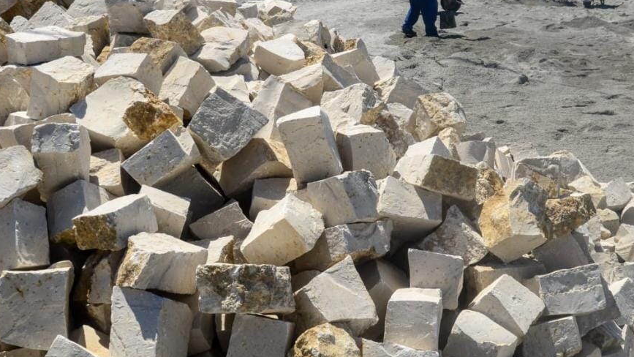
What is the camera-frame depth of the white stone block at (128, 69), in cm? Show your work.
Edge pixels: (96, 69), (162, 78)
Actual size parallel to the image plane: about 32.2 cm
Size in pixels = sqrt((162 - 96)^2 + (78 - 69)^2) = 67 px
Focal length: about 770 px
Depth = focal length * actual size / size in pixels = 770 * 32.2 / 67 = 370.1 cm
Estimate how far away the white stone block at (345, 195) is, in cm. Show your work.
Edge pixels: (303, 190), (377, 190)
Actual size parallel to the image plane: about 29.1 cm
Size in pixels = 377 - 303 = 74 px
Depth = focal length * actual size / size in pixels = 770 * 29.1 / 74 = 302.8 cm
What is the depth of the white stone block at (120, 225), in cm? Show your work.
Edge pixels: (76, 243), (153, 206)
Actual size parallel to the image plane: about 29.9 cm
Size in pixels = sqrt((153 - 76)^2 + (243 - 206)^2) = 85 px
Depth = focal length * actual size / size in pixels = 770 * 29.9 / 85 = 270.9 cm
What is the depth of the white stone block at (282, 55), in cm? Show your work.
Edge pixels: (254, 62), (303, 49)
Actual size parallel to the image plane: about 29.9 cm
Size in pixels = sqrt((303 - 254)^2 + (62 - 49)^2) = 51 px
Depth = focal length * actual size / size in pixels = 770 * 29.9 / 51 = 451.4 cm
